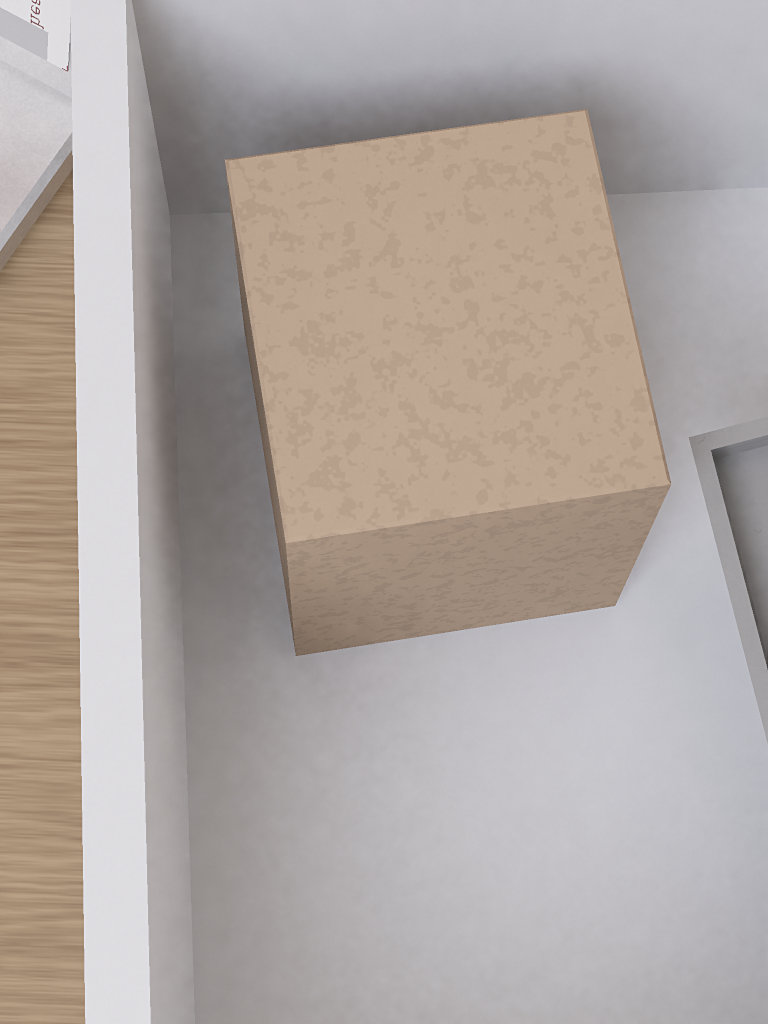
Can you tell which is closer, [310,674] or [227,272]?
[310,674]

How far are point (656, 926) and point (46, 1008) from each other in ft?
0.475

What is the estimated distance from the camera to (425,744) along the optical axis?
0.494 metres

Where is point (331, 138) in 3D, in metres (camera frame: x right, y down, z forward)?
(-0.013, -0.093, 0.504)

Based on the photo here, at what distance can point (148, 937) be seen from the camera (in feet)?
1.190

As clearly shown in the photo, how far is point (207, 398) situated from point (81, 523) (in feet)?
0.454

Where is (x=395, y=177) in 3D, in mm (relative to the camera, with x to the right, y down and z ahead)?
(2, -72, 439)

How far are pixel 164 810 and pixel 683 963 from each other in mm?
139

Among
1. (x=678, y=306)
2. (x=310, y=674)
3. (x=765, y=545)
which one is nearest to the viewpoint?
(x=765, y=545)

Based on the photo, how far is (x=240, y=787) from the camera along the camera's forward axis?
490 millimetres

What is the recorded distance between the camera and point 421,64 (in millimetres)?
474

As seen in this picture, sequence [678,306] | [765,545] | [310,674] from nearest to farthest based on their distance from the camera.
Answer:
[765,545], [310,674], [678,306]

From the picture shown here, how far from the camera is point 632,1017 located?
0.474m

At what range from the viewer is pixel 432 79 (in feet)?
1.576

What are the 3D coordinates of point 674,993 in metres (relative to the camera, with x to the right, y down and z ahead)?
(0.068, 0.113, 0.476)

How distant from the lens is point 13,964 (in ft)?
1.569

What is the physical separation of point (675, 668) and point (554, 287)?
0.117 m

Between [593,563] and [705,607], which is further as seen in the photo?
[705,607]

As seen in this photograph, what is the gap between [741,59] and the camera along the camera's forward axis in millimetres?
481

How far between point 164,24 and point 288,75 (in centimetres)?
3.6

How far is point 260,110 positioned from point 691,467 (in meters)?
0.141

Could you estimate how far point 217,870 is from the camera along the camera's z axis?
0.483 meters

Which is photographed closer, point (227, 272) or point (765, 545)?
point (765, 545)
